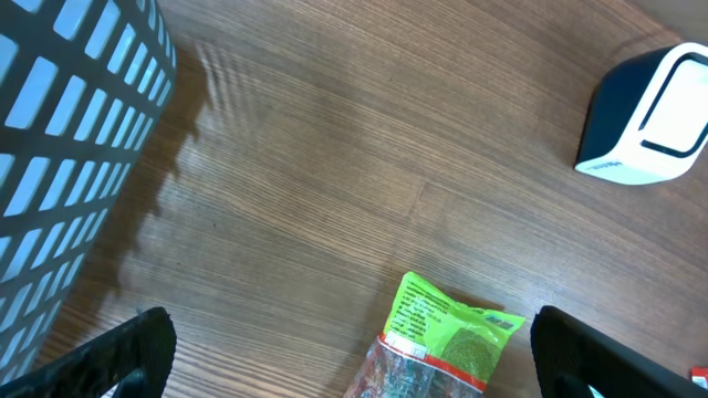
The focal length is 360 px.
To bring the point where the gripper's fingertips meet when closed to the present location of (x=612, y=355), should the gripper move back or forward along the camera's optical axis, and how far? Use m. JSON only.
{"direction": "back", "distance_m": 0.028}

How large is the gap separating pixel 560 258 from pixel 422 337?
0.597ft

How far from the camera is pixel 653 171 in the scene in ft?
1.111

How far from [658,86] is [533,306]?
0.237 m

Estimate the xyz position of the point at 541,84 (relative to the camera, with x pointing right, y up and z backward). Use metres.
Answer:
(0.196, 0.122, -0.375)

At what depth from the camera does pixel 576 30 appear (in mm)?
381

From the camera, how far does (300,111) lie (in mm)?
325

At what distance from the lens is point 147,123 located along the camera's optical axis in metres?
0.274

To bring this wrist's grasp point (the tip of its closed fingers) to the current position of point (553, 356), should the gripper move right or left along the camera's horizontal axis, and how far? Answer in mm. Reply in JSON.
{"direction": "right", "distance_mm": 48}

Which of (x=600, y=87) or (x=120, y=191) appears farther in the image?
(x=600, y=87)

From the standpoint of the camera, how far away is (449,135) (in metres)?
0.356

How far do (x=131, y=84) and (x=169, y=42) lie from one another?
0.055 metres

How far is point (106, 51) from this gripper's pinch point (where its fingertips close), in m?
0.175

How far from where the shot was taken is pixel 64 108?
15.9 centimetres

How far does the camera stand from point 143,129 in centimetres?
27.3

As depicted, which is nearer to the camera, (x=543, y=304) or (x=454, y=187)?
(x=454, y=187)

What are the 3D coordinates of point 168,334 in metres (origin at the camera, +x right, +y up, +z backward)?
(-0.049, -0.036, -0.094)

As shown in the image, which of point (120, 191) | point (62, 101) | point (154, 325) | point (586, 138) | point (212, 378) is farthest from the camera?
point (586, 138)

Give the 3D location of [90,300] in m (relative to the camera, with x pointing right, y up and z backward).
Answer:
(-0.221, -0.083, -0.296)

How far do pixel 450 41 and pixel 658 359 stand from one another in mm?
443

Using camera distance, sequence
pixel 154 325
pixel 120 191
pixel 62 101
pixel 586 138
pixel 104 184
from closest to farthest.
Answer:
1. pixel 154 325
2. pixel 62 101
3. pixel 104 184
4. pixel 120 191
5. pixel 586 138

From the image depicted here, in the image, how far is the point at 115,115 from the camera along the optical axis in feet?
0.700

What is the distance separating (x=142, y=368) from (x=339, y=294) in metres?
0.265

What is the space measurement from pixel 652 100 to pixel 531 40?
12.5 cm

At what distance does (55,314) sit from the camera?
0.928 feet

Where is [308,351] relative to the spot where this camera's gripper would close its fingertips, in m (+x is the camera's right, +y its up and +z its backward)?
(-0.043, -0.108, -0.240)

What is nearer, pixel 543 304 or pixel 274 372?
pixel 274 372
